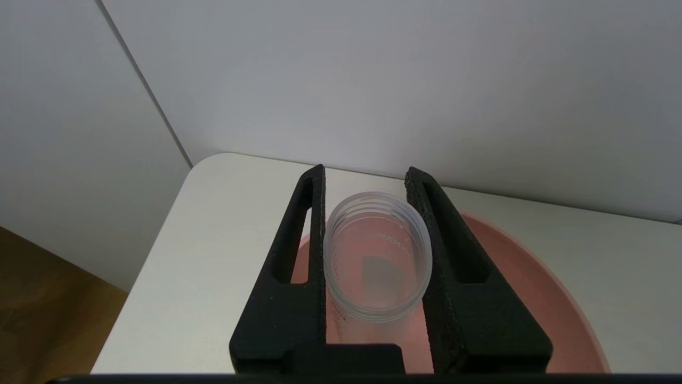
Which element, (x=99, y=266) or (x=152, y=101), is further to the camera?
(x=99, y=266)

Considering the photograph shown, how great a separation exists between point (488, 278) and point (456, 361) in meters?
0.020

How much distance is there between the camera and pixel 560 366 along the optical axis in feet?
0.503

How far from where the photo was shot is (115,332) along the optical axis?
21.4cm

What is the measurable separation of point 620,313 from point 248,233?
258 mm

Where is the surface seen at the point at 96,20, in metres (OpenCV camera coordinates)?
(-0.132, -0.092, 0.185)

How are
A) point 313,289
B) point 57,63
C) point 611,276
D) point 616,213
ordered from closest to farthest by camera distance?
point 313,289, point 57,63, point 611,276, point 616,213

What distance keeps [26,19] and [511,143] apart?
0.972ft

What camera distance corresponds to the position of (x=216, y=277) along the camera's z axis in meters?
0.233

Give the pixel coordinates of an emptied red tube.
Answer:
(378,256)

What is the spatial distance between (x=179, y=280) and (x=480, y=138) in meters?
0.221

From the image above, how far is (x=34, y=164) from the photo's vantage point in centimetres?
34.5

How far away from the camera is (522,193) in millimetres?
268

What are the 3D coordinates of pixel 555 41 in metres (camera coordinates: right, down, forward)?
(0.103, -0.069, 0.160)

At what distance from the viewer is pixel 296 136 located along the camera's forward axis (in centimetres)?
24.8

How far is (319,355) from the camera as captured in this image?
62mm

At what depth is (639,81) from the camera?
0.172 m

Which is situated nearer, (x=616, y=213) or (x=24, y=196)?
(x=616, y=213)
